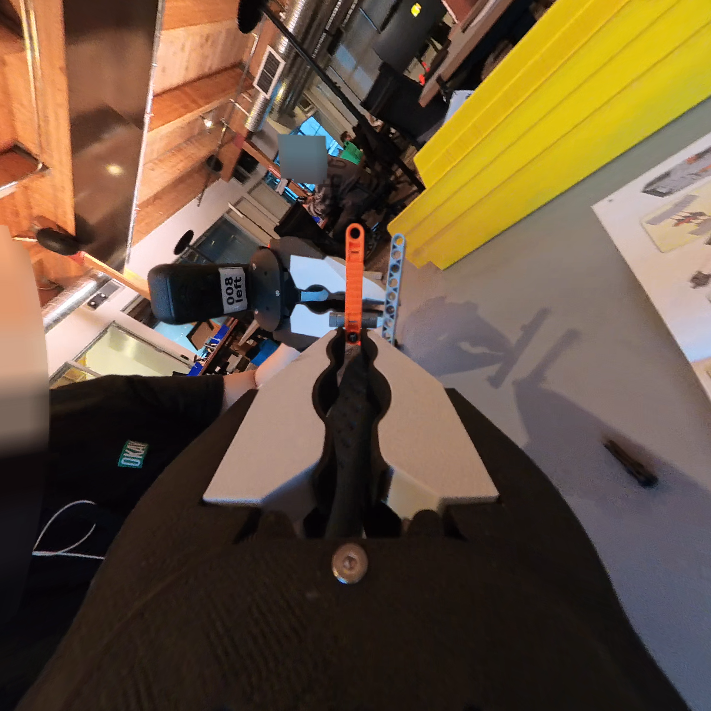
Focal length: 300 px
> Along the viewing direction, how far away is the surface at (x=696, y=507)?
~12.3cm
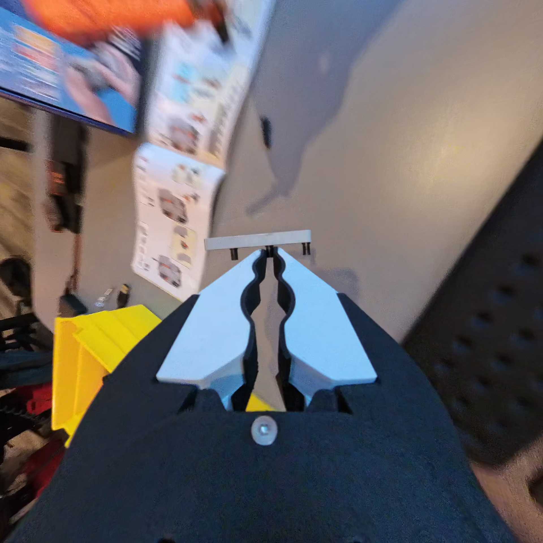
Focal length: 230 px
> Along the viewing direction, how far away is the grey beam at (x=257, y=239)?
~14.8cm
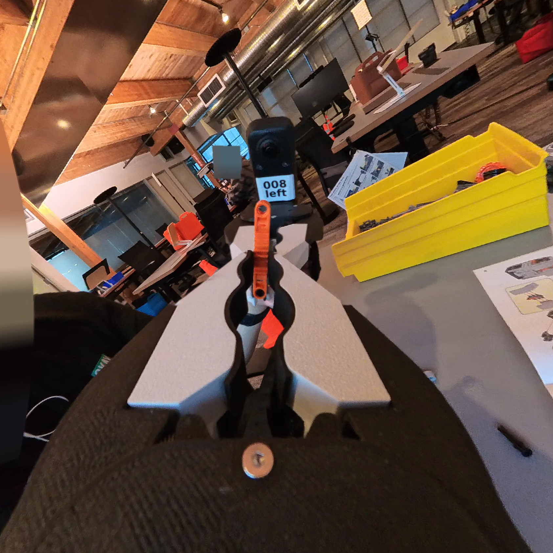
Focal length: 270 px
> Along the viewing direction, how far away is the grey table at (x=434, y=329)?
~35.0cm
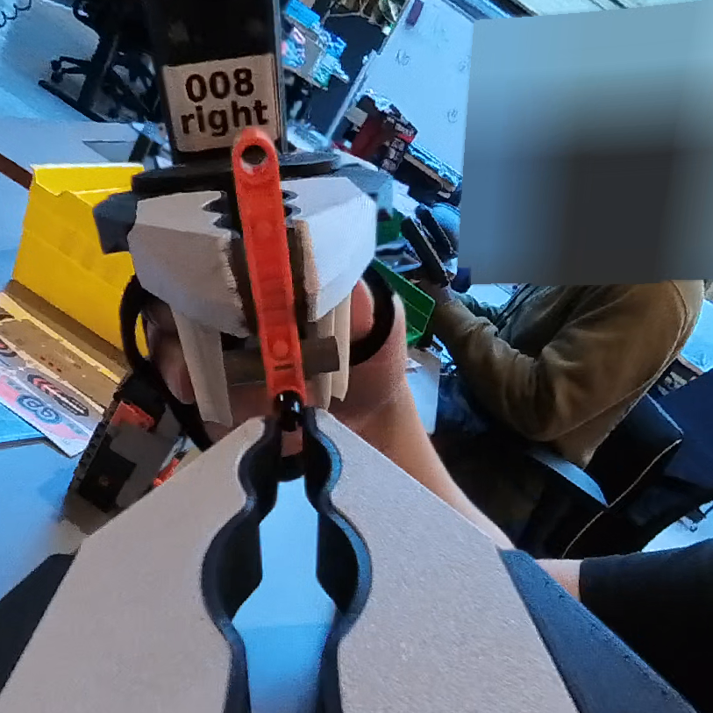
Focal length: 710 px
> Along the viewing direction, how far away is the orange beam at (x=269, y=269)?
~13.9cm
